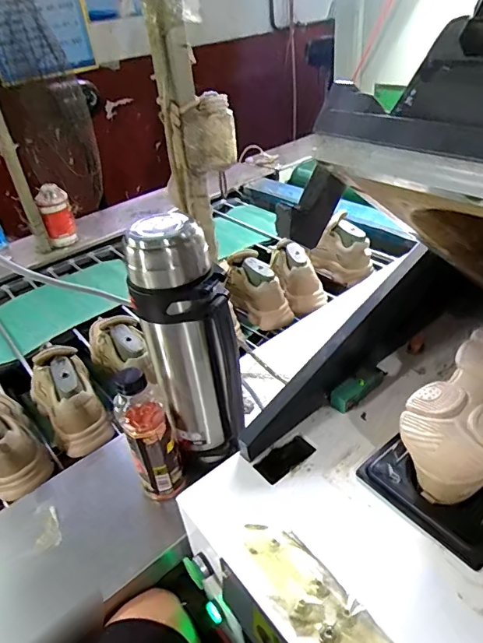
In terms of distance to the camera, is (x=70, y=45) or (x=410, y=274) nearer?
(x=410, y=274)

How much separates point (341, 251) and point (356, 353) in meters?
0.577

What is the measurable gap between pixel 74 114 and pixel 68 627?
152.1cm

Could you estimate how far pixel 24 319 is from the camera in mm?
1141

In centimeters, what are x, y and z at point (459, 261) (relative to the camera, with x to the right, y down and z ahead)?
(26.0, -7.1, 53.6)

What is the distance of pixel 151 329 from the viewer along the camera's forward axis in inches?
23.48

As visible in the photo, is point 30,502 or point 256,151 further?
point 256,151

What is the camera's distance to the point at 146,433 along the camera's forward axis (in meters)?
0.618

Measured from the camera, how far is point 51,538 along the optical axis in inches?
25.79

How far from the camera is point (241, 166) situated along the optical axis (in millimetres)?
1692

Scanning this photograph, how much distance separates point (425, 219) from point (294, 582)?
14.87 inches

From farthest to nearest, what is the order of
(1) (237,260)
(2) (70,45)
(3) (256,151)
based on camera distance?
1. (2) (70,45)
2. (3) (256,151)
3. (1) (237,260)

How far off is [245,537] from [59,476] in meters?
0.392

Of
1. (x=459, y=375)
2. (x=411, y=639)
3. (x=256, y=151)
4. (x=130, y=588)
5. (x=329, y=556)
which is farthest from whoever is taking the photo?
(x=256, y=151)

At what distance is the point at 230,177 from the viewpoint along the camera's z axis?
1650 millimetres

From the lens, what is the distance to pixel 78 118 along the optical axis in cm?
158.3

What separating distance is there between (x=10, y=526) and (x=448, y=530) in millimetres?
600

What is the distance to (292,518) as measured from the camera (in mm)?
492

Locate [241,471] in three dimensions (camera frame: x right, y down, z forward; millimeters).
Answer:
(0, 180, 539)

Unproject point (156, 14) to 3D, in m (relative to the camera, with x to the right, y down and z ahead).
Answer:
(-0.097, -0.351, 0.512)

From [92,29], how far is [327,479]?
8.350 ft

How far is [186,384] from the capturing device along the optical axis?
0.659 metres
